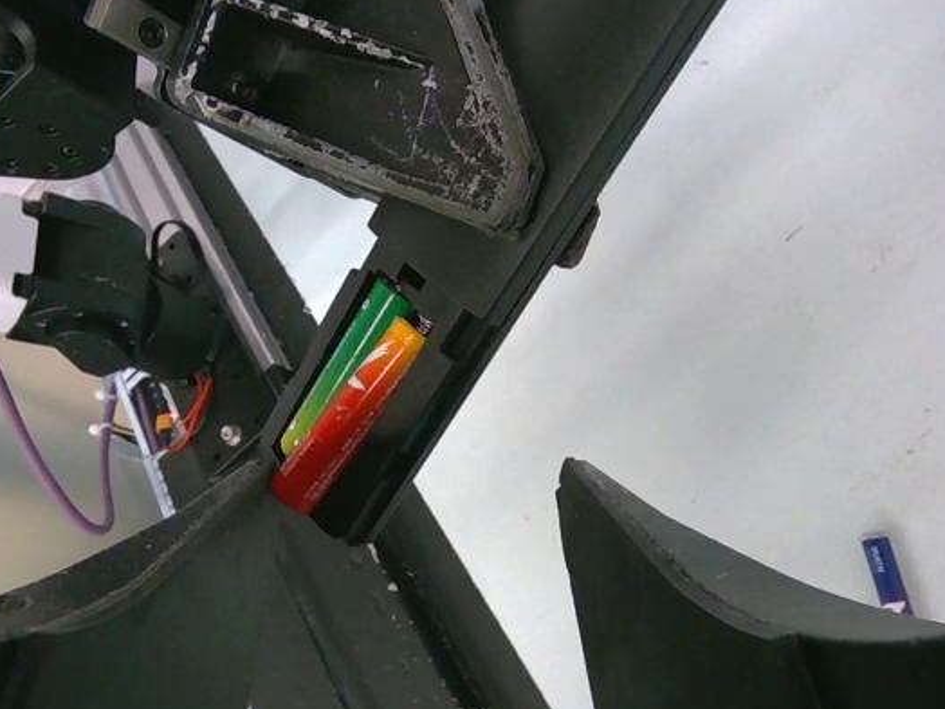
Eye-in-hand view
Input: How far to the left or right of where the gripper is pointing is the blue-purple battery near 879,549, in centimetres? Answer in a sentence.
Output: Seen from the wrist camera, the blue-purple battery near 879,549 is offset from the fingertips by 19.0 cm right.
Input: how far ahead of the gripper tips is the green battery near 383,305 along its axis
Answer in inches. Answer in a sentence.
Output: The approach-axis offset between the TCP and the green battery near 383,305 is 0.8 in.
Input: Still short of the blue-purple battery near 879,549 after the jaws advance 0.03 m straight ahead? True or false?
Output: true
